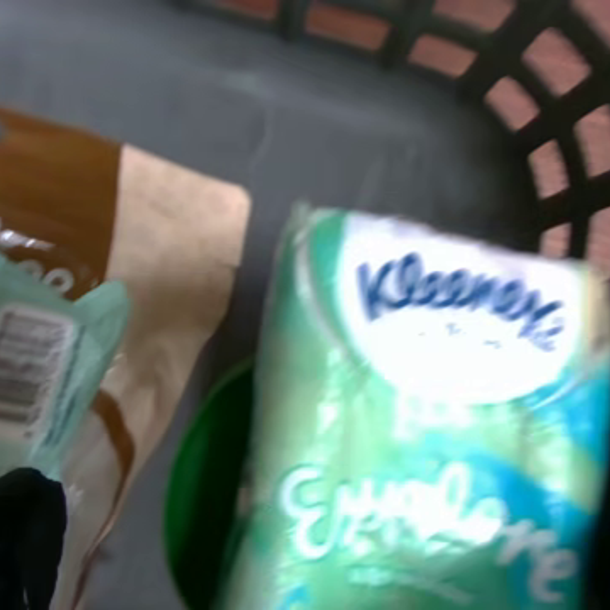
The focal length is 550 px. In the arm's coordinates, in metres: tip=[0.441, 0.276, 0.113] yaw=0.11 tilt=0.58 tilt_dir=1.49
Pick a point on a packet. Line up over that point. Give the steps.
Packet: pixel (439, 356)
Going straight down, the gripper lands at: (313, 501)
Error right in the picture ≈ 0.015 m
Error up in the picture ≈ 0.025 m
Picture right, in the arm's axes = (cos(yaw), sin(yaw)) = (cos(0.11), sin(0.11)) = (0.994, 0.110)
Picture up, in the arm's axes = (-sin(yaw), cos(yaw)) = (-0.110, 0.994)
Move = error right × picture right + error up × picture up = 0.015 × (0.994, 0.110) + 0.025 × (-0.110, 0.994) = (0.012, 0.026) m
New position = tip + move = (0.441, 0.276) + (0.012, 0.026) = (0.453, 0.302) m
Distance to move = √(0.012² + 0.026²) = 0.029 m
Lined up already (within 0.02 m)? 0.029 ≥ 0.02, so no
